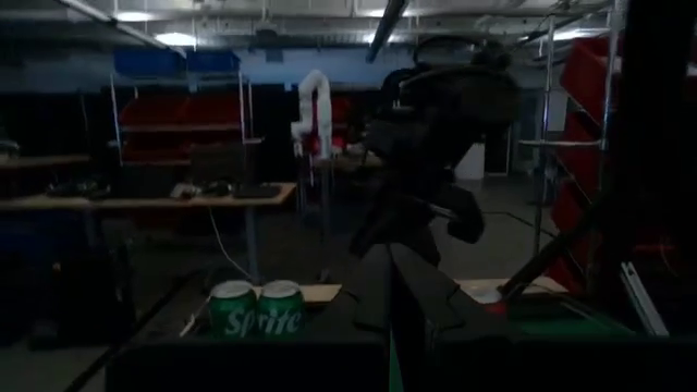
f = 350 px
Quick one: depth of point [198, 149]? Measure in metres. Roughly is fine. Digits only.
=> 3.08
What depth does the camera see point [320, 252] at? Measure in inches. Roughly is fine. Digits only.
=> 126
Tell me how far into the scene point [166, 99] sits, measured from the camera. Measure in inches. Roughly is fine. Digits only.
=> 131
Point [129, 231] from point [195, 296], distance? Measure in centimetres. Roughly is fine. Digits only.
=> 152
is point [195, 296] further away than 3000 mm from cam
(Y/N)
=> N
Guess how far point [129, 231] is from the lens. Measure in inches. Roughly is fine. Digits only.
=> 134
